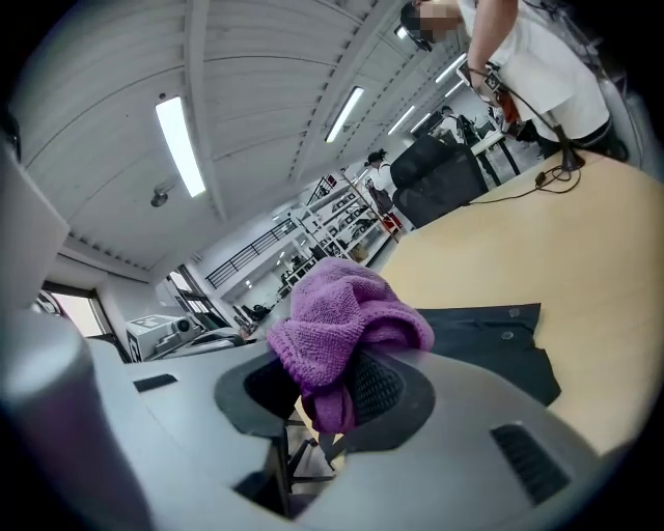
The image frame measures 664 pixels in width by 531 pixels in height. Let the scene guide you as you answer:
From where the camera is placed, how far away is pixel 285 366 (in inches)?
2.66

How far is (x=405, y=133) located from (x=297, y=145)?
4378mm

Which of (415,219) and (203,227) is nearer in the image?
(415,219)

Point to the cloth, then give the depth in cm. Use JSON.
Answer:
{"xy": [348, 311], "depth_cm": 8.6}

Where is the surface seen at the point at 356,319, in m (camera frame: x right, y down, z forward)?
(0.015, 0.034, 0.083)

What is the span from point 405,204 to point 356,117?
11.566ft

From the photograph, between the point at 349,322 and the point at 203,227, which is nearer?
the point at 349,322

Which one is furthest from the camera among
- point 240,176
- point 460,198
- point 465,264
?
point 240,176

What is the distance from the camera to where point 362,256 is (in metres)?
3.602

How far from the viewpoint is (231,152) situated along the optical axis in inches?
68.34

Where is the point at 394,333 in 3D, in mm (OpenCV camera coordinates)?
(40, 46, 88)

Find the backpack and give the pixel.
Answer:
(497,334)

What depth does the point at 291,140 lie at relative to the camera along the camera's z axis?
238.7 cm

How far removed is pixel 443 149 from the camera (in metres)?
0.579

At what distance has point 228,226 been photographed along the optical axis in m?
2.779

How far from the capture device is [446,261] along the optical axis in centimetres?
42.2

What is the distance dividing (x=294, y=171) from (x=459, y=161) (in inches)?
135.50

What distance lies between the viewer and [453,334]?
0.225 m

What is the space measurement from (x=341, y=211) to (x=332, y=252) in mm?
1055
